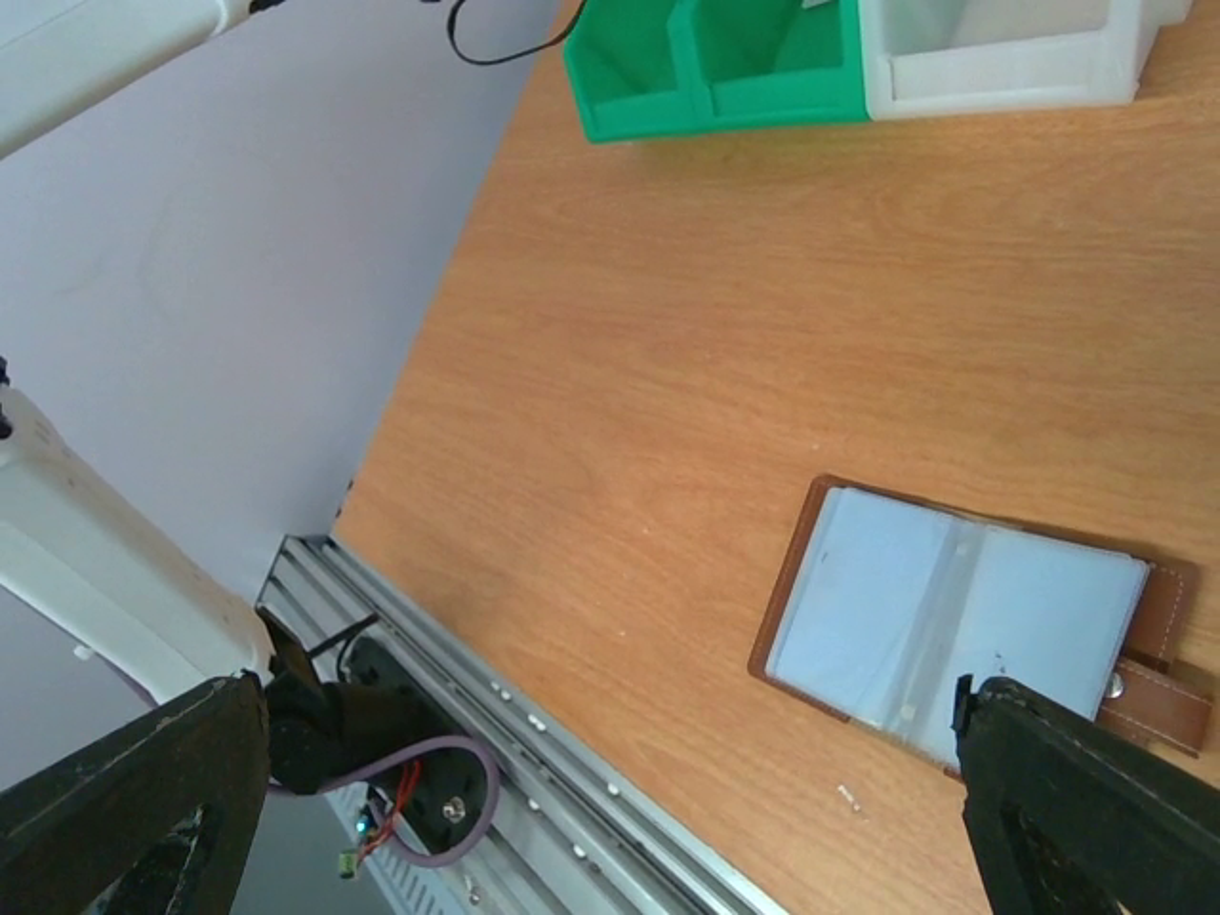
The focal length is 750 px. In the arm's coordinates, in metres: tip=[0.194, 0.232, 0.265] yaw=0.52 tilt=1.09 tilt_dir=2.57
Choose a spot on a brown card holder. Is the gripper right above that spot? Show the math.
Brown card holder: pixel (1154, 706)
Spot straight below the gripper: (1080, 784)
Gap right in the picture ≈ 0.032 m
Gap up in the picture ≈ 0.023 m
Picture right, in the arm's axes = (cos(yaw), sin(yaw)) = (cos(0.52), sin(0.52)) = (0.868, 0.497)
Picture up, in the arm's axes = (-sin(yaw), cos(yaw)) = (-0.497, 0.868)
Move = gap right × picture right + gap up × picture up = 0.032 × (0.868, 0.497) + 0.023 × (-0.497, 0.868) = (0.016, 0.036) m
New position = tip + move = (0.194, 0.232) + (0.016, 0.036) = (0.210, 0.268) m
Length of the move = √(0.016² + 0.036²) = 0.039 m
Lined up (within 0.02 m)? 0.039 ≥ 0.02, so no
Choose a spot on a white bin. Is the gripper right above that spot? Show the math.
White bin: pixel (938, 56)
Spot straight below the gripper: (1080, 784)
Gap right in the picture ≈ 0.030 m (measured parallel to the ground, though from here the point appears left of the landing spot)
Gap up in the picture ≈ 0.309 m
Picture right, in the arm's axes = (cos(yaw), sin(yaw)) = (cos(0.52), sin(0.52)) = (0.868, 0.497)
Picture up, in the arm's axes = (-sin(yaw), cos(yaw)) = (-0.497, 0.868)
Move = gap right × picture right + gap up × picture up = 0.030 × (0.868, 0.497) + 0.309 × (-0.497, 0.868) = (-0.128, 0.283) m
New position = tip + move = (0.194, 0.232) + (-0.128, 0.283) = (0.066, 0.515) m
Length of the move = √((-0.128)² + 0.283²) = 0.311 m
Lined up (within 0.02 m)? 0.311 ≥ 0.02, so no
